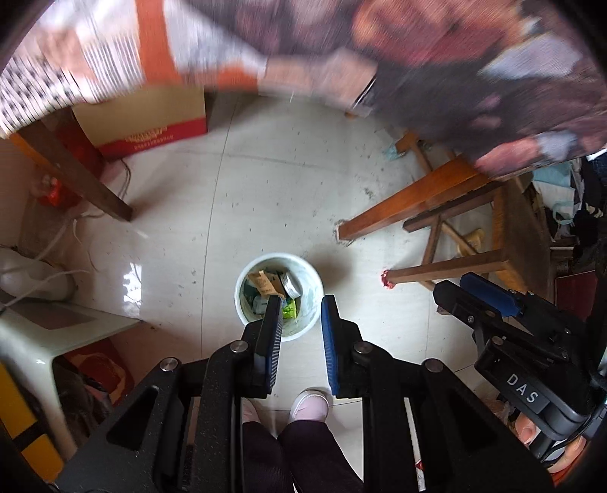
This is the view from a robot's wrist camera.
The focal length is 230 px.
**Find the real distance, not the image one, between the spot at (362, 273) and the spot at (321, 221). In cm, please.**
21.0 centimeters.

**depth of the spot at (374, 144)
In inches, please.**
32.8 inches.

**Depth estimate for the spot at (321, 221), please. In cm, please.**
70.7 centimeters.

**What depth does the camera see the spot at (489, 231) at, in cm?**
98.3 centimeters.

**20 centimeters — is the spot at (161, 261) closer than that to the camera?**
No.

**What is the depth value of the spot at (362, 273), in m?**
0.714 meters.

